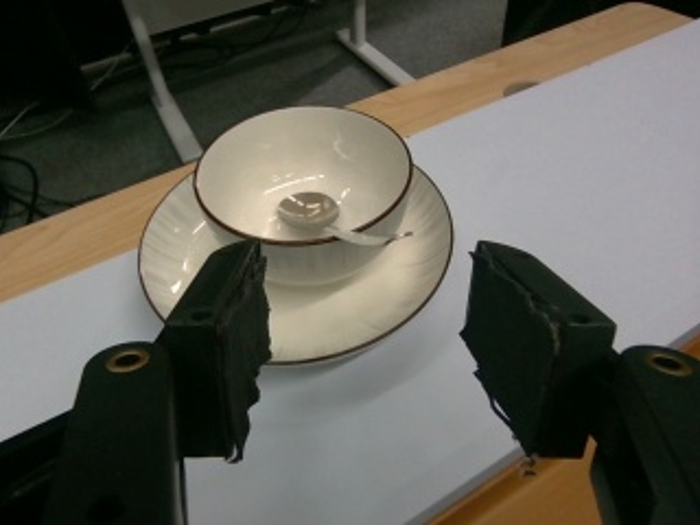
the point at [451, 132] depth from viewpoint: 0.381 meters.
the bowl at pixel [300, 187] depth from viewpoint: 0.295 meters.
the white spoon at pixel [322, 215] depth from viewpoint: 0.278 meters.
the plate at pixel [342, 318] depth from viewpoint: 0.260 meters.
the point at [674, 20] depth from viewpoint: 0.524 meters.
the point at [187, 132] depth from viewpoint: 1.431 meters.
